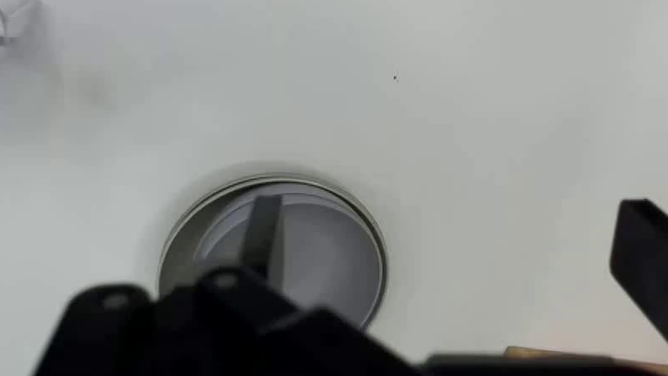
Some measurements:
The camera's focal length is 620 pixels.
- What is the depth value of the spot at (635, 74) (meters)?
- 0.599m
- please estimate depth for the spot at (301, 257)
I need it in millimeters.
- 607mm
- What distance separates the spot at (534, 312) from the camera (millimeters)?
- 703mm
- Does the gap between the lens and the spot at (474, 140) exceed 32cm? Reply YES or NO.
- YES
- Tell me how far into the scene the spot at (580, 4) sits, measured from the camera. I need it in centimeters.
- 56.4cm
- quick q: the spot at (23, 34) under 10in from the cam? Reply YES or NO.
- NO
